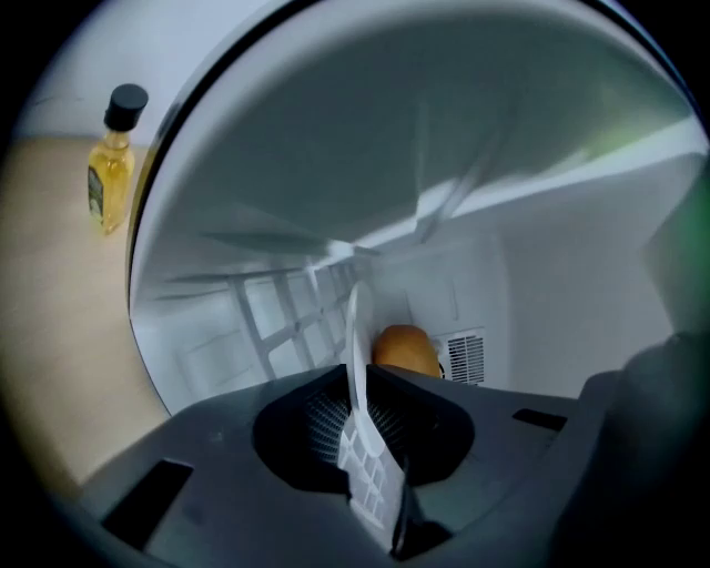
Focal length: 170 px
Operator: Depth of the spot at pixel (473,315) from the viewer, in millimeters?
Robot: 180 millimeters.
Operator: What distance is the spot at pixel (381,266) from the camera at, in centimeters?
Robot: 20.4 centimeters.
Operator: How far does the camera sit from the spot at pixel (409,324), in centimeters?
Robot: 20.6 centimeters.
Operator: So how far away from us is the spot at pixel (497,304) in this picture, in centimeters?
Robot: 16.8 centimeters.
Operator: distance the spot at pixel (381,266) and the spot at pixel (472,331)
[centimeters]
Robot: 14.3 centimeters.
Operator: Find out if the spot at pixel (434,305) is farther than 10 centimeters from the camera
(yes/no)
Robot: Yes.
